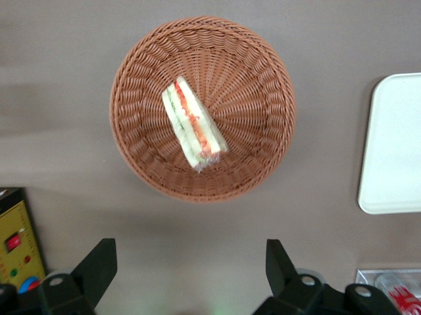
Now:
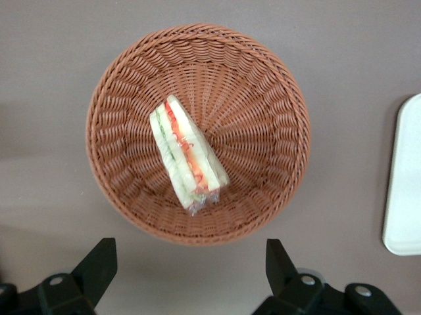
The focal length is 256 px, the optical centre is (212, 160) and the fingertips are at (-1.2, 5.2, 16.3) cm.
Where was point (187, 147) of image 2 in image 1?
[194, 120]
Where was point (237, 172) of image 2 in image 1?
[235, 142]
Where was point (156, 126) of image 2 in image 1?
[167, 102]
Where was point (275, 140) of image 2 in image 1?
[267, 115]
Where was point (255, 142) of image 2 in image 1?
[250, 117]
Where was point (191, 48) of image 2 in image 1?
[196, 37]
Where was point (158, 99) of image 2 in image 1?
[169, 80]
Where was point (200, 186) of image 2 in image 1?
[205, 149]
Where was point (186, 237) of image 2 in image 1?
[192, 196]
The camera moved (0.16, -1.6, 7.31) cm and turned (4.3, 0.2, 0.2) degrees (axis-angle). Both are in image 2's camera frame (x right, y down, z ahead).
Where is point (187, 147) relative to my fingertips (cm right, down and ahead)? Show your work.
In image 1: (194, 120)
Lens distortion: small
With the camera's turn undone = (194, 120) rotated by (-4.3, -0.2, -0.2) degrees = (193, 140)
Parallax in y = 140 - 147 = -7 px, too small to triangulate
Depth ≈ 29.4 cm
Right of the camera = (x - centre x) * depth / focal length = (187 - 212) * 29.4 / 256 = -2.9 cm
Down from the camera = (y - centre y) * depth / focal length = (147 - 160) * 29.4 / 256 = -1.5 cm
From the fingertips = (right, down, depth) - fingertips = (-2.9, -1.5, 29.4) - (-1.2, 5.2, 16.3) = (-1.7, -6.7, 13.1) cm
Is that point where the fingertips would close? no
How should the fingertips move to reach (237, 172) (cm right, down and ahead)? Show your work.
In image 1: (235, 142)
Lens distortion: small
With the camera's turn undone = (235, 142) rotated by (-4.3, -0.2, -0.2) degrees = (234, 161)
Parallax in y = 161 - 172 = -11 px
Pixels from centre = 161 - 160 = 1 px
Depth = (focal length * move down - pixels from centre * move ahead) / parallax = (256 * (-1.6) - 1 * 7.31) / (-11) = (-409.6 - 7.31) / (-11) = -416.91 / (-11) = 37.9 cm
Right of the camera = (x - centre x) * depth / focal length = (237 - 212) * 37.9 / 256 = 3.7 cm
Down from the camera = (y - centre y) * depth / focal length = (172 - 160) * 37.9 / 256 = 1.8 cm
From the fingertips = (right, down, depth) - fingertips = (3.7, 1.8, 37.9) - (-1.2, 5.2, 16.3) = (4.9, -3.4, 21.6) cm
Is that point where the fingertips would close? no
